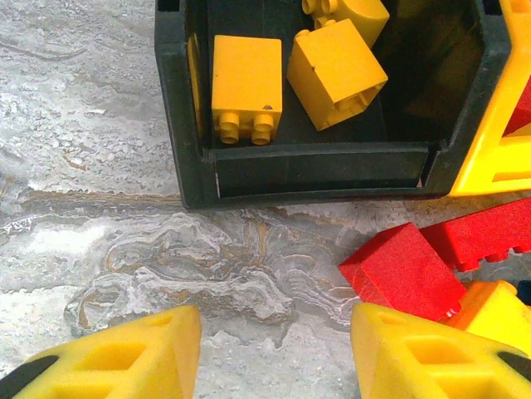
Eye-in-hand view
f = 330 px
If only the left half of the picture were blacked out, would the red lego at <397, 272> be mostly blacked out too?
=> no
Want the black container at <443, 50> closer to the image centre? Push it from which side, right or left?
=> right
Rotate the picture so its right edge becomes the top. Is the yellow-orange lego at <247, 62> now below or above the red lego at <397, 272>?
=> below
Would the centre of the photo get closer to the black container at <443, 50> if the black container at <443, 50> were nudged slightly leftward?
=> yes
